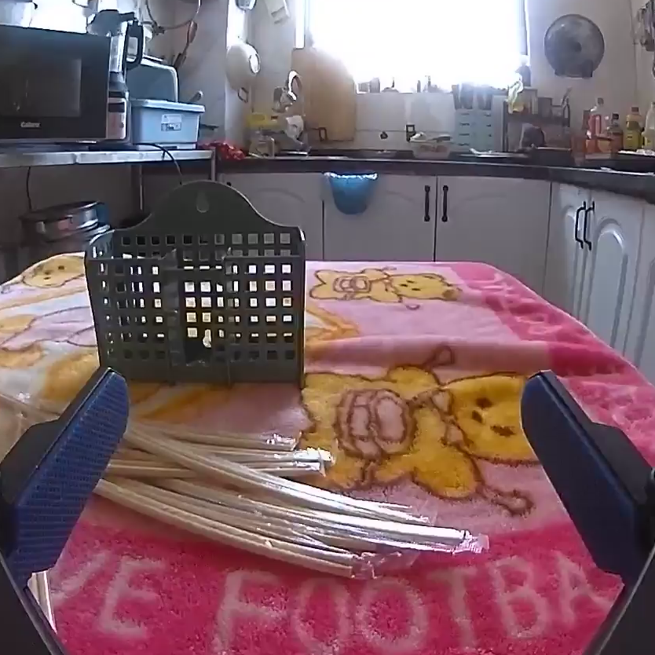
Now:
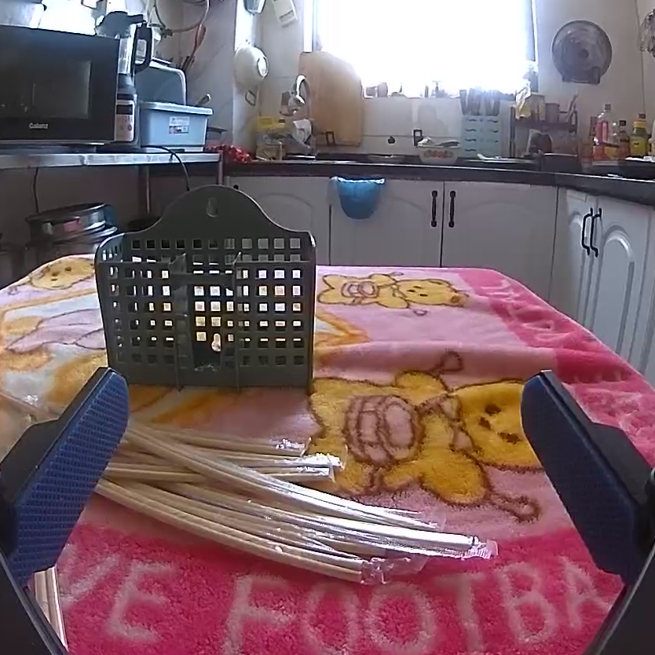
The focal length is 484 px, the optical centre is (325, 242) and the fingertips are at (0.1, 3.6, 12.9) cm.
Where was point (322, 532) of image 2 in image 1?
[313, 526]
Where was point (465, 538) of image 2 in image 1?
[456, 532]
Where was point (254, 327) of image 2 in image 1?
[244, 323]
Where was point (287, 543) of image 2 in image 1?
[278, 538]
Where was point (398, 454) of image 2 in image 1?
[390, 448]
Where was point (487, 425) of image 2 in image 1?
[479, 418]
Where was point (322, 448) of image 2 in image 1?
[313, 443]
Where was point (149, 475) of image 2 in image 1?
[140, 471]
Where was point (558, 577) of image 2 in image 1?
[551, 572]
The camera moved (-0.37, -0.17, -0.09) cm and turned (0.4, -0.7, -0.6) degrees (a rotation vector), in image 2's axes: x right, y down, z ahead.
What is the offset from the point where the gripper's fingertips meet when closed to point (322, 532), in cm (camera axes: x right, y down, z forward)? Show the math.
In image 1: (313, 526)
Lens distortion: too large to triangulate
Depth: about 20.9 cm
Right of the camera: about -0.2 cm
Down from the camera: about 14.4 cm
From the fingertips = (right, down, depth) - fingertips = (-0.2, 14.4, 20.9) - (0.1, 3.6, 12.9) = (-0.3, 10.8, 8.0) cm
Would closing now pinch that exact spot? no
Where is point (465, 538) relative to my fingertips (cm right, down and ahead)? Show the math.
In image 1: (456, 532)
Lens distortion: too large to triangulate
Depth: about 19.2 cm
Right of the camera: about 6.6 cm
Down from the camera: about 14.2 cm
From the fingertips = (right, down, depth) - fingertips = (6.6, 14.2, 19.2) - (0.1, 3.6, 12.9) = (6.5, 10.6, 6.3) cm
Would closing now pinch that exact spot? no
